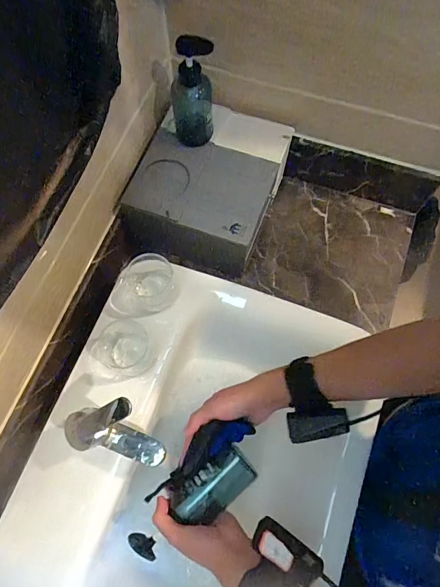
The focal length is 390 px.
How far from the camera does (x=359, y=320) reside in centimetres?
71.5

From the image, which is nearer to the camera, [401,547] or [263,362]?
[401,547]

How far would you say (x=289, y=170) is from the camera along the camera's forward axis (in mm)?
777

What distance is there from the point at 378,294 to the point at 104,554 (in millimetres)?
607

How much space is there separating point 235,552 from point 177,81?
659mm

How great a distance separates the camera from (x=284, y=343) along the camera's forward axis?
25.17 inches

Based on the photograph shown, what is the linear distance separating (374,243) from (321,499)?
467 millimetres

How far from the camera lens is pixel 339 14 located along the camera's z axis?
0.49 m

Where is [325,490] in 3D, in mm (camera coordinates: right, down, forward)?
(143, 267, 532)

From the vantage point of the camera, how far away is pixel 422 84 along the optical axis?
1.826 feet

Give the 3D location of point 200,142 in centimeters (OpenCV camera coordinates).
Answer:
(-3.6, -26.9, 70.1)

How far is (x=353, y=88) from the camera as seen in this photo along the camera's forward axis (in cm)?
61.7

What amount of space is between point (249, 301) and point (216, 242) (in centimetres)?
11.1

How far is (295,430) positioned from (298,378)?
0.196 feet

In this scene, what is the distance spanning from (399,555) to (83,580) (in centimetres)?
40.5

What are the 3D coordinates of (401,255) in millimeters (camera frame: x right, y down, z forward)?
(338, -71, 751)

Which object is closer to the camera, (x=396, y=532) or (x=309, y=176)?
(x=396, y=532)

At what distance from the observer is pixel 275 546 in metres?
0.40

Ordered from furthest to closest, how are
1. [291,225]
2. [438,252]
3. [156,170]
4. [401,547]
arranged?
[438,252] → [291,225] → [156,170] → [401,547]

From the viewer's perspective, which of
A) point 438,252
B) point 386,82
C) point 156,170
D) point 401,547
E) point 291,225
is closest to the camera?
point 401,547

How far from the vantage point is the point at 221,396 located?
49.6 cm

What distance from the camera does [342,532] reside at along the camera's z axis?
50.8cm

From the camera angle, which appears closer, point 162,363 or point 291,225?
point 162,363
